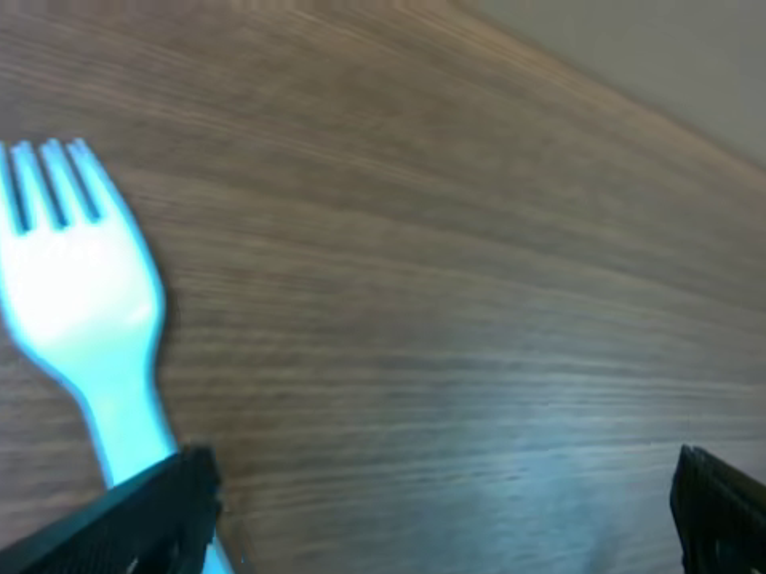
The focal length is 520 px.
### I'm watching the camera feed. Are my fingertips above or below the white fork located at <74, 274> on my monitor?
below

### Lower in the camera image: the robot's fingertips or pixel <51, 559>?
pixel <51, 559>

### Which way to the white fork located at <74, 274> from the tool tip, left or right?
left

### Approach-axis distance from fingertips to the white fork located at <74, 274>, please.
1.3 inches

